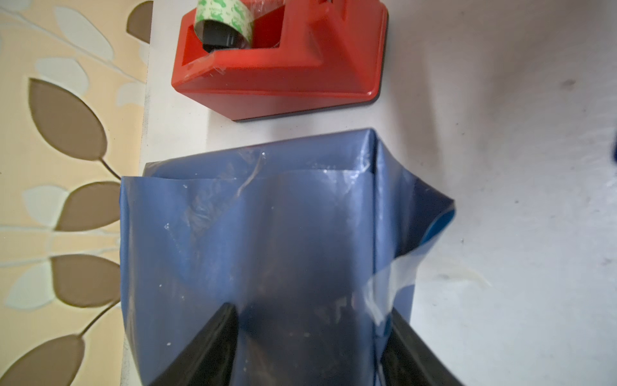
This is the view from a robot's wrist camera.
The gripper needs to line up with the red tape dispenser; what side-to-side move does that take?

left 1.4 cm

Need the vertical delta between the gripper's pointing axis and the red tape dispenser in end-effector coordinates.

up 9.2 cm

